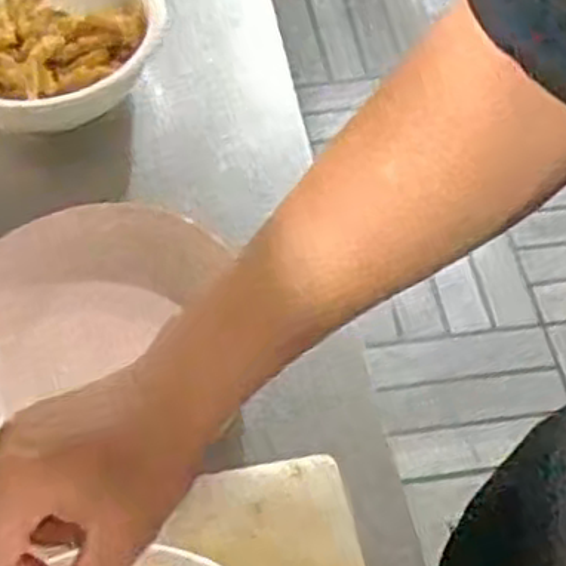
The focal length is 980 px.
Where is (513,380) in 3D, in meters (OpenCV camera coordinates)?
(0.162, 0.068, 0.702)

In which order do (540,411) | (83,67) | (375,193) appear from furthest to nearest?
(83,67)
(540,411)
(375,193)

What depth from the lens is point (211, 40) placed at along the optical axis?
34.63 inches

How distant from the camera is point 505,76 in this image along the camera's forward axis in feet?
1.34

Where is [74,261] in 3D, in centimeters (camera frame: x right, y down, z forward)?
(-15.3, -1.6, 71.1)

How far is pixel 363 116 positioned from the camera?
43.8 cm

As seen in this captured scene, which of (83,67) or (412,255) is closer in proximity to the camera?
(412,255)

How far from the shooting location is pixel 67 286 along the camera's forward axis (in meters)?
0.71

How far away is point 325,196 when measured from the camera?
1.444 ft

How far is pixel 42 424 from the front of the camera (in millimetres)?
443

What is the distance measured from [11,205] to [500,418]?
499 millimetres

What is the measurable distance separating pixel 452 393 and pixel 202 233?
0.22 metres

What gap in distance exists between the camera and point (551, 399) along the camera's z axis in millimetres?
698

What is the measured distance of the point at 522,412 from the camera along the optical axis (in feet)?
2.25

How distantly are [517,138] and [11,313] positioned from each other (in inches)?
15.88

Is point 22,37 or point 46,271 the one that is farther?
point 22,37

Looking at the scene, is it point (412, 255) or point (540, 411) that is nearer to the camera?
point (412, 255)

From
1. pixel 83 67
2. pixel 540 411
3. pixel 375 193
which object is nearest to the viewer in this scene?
pixel 375 193

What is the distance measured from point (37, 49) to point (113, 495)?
48.7 cm

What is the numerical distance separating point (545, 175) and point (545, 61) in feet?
0.18

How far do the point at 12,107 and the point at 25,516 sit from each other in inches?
15.83

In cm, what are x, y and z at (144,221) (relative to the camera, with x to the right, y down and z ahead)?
(-10.5, -4.7, 73.7)

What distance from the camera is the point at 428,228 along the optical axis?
435mm
